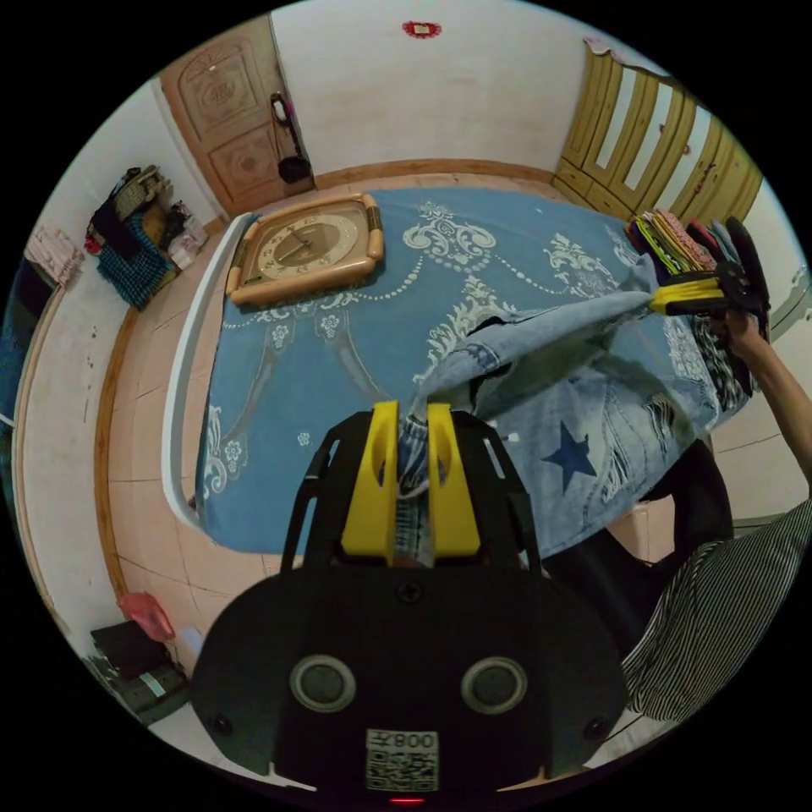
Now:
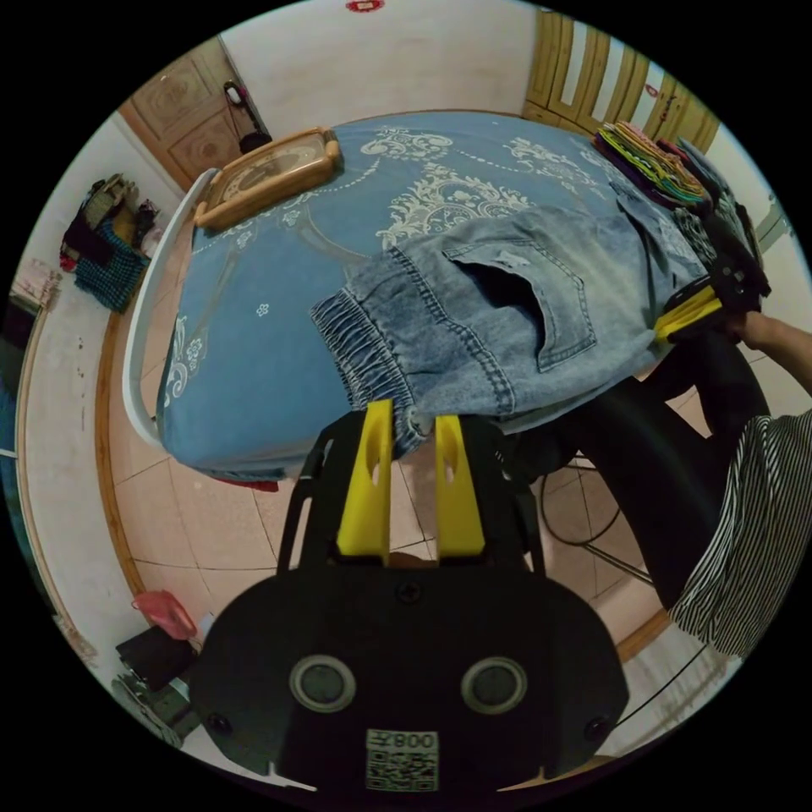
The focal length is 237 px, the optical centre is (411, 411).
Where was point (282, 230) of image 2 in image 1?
[320, 340]
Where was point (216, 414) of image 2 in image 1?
[259, 522]
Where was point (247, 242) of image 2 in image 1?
[284, 341]
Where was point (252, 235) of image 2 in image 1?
[289, 334]
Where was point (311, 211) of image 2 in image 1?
[351, 325]
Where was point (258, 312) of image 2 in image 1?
[299, 440]
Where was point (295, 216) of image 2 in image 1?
[334, 326]
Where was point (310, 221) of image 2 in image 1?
[350, 339]
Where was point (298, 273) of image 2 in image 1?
[337, 408]
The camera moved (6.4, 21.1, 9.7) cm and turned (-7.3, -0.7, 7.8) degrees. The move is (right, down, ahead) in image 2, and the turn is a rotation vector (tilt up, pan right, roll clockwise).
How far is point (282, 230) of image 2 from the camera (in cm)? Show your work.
Match in image 1: (320, 340)
Lens distortion: too large to triangulate
Depth ≈ 38.9 cm
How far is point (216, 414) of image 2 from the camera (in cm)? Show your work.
Match in image 1: (259, 522)
Lens distortion: too large to triangulate
Depth ≈ 33.0 cm
